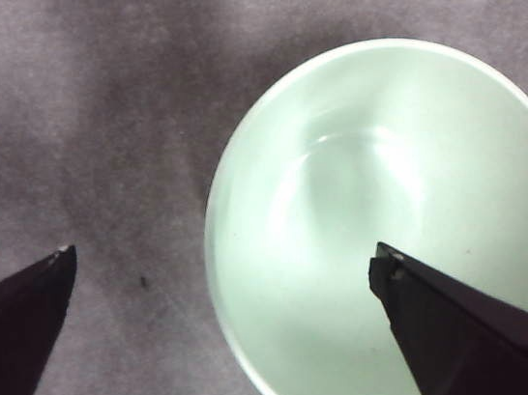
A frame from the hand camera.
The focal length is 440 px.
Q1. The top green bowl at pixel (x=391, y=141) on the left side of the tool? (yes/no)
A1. No

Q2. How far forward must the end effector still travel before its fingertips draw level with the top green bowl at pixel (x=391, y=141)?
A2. 3.0 in

